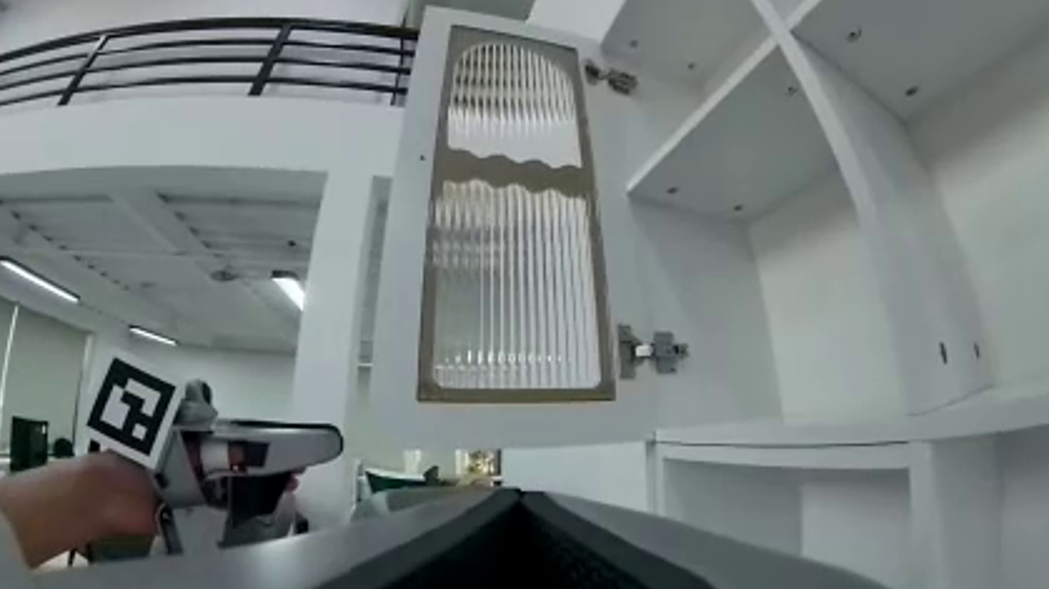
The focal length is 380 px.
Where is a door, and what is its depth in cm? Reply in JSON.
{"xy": [509, 219], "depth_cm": 43.1}
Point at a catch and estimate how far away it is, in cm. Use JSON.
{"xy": [649, 349], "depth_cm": 42.5}
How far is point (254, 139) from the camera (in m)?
1.444
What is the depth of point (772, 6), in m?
0.243
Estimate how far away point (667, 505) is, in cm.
37.1
